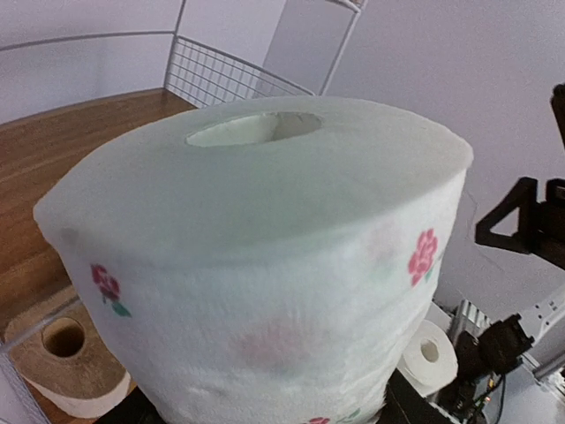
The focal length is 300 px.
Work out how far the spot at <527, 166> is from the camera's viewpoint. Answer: Roughly 16.7 inches
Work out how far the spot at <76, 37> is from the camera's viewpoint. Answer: Roughly 14.3 inches
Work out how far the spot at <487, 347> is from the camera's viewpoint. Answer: Roughly 14.1 inches
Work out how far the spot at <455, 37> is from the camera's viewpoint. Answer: Roughly 17.4 inches
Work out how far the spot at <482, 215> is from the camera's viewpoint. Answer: Roughly 20.0 inches
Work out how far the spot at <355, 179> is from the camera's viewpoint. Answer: Roughly 1.8 inches
